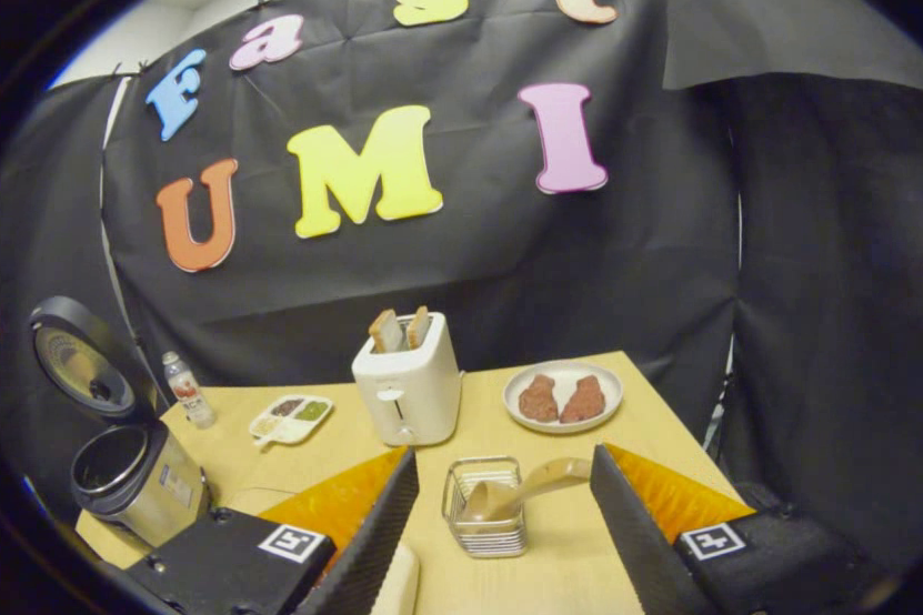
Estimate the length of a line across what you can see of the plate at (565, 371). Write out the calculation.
True size ≈ 19.6 cm
Edge pixels: (503, 396), (622, 396)
Size in pixels = 622 − 503 = 119 px
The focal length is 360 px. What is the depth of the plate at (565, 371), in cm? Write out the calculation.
Depth = focal length × true size ÷ size in pixels = 360 × 19.6 ÷ 119 = 59.3 cm
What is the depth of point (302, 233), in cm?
73.9
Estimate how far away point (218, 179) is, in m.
0.648
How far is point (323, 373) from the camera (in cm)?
82.0
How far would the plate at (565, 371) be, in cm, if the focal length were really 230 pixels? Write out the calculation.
Depth = focal length × true size ÷ size in pixels = 230 × 19.6 ÷ 119 = 37.9 cm
